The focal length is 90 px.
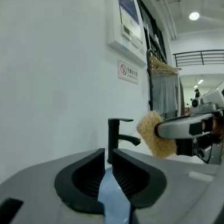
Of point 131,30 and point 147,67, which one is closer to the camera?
point 131,30

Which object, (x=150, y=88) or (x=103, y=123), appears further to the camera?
(x=150, y=88)

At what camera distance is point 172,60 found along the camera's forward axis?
3.283m

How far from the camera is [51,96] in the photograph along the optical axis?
0.752 ft

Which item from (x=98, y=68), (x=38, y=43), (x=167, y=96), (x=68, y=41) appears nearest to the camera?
(x=38, y=43)

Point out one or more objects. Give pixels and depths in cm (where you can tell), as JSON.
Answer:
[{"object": "scrubber", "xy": [153, 133], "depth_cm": 13.5}, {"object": "blue strip", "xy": [113, 195]}]

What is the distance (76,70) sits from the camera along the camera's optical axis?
0.923 ft

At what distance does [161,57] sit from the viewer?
248.5 centimetres

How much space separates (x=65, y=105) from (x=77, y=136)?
0.123 m

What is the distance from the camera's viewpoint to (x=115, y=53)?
428mm

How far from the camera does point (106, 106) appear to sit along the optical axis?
16.03 inches

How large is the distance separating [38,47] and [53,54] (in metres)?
0.055

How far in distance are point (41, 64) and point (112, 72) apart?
0.330 metres

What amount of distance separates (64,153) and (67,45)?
15.19 inches

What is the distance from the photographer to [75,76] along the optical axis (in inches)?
11.16

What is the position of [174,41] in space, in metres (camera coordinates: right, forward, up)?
(3.855, 3.612, 4.194)

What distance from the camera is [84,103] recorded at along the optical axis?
1.065ft

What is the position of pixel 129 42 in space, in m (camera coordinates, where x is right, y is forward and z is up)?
(0.115, 0.447, 0.433)
